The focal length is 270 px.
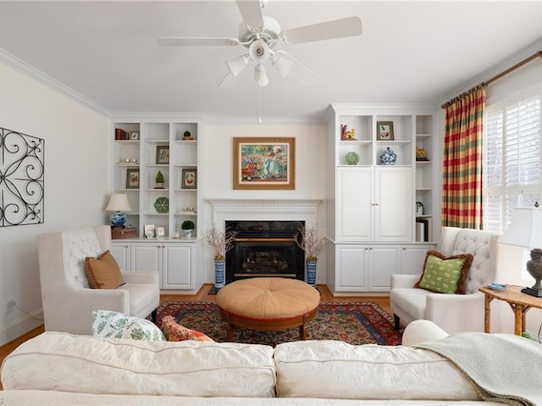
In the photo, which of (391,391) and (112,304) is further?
(112,304)

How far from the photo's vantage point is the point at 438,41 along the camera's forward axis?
225cm

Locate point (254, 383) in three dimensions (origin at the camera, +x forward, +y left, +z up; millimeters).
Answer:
(808, 51, -545)

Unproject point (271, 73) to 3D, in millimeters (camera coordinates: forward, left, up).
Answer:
(2783, -2, 1345)

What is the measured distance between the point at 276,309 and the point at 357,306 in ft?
5.42

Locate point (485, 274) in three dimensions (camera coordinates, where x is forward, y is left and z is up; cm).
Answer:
(240, -190, -64)

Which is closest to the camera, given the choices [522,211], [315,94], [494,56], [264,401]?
[264,401]

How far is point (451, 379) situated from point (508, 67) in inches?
123

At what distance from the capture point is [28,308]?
8.91ft

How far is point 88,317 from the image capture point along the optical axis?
2242 millimetres

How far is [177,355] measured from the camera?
0.86 m

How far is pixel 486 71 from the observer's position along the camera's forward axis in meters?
2.85

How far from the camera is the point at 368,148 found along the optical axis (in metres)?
4.04

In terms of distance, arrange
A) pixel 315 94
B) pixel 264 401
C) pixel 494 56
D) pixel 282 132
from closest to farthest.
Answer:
1. pixel 264 401
2. pixel 494 56
3. pixel 315 94
4. pixel 282 132

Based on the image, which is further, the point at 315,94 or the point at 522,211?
the point at 315,94

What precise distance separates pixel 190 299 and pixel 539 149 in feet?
13.4

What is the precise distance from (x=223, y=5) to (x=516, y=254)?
3.24m

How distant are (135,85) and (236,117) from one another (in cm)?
158

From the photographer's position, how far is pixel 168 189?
4.13 metres

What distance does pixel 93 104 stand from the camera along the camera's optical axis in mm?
3617

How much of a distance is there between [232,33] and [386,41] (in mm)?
1272

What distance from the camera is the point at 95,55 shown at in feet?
8.00

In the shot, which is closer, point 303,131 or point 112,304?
point 112,304
